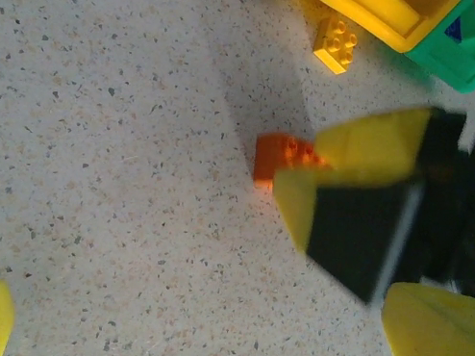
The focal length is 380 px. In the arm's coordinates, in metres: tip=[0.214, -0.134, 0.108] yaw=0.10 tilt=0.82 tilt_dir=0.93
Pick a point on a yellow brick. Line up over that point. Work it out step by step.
Yellow brick: at (336, 42)
Where the gripper would land: (72, 253)
Error right in the image ≈ 0.182 m
Error up in the image ≈ 0.141 m
Image right, in the arm's axes = (cos(yaw), sin(yaw)) = (cos(0.10), sin(0.10)) = (0.995, 0.100)
Image up, in the arm's axes = (-sin(yaw), cos(yaw)) = (-0.100, 0.995)
Move = error right * image right + error up * image up = 0.182 * (0.995, 0.100) + 0.141 * (-0.100, 0.995) = (0.167, 0.158) m
Goal = tip + move = (0.214, -0.134) + (0.167, 0.158) = (0.381, 0.024) m
Length of the move = sqrt(0.167^2 + 0.158^2) = 0.230 m
Lined up before the move (within 0.02 m)? 0.230 >= 0.02, so no
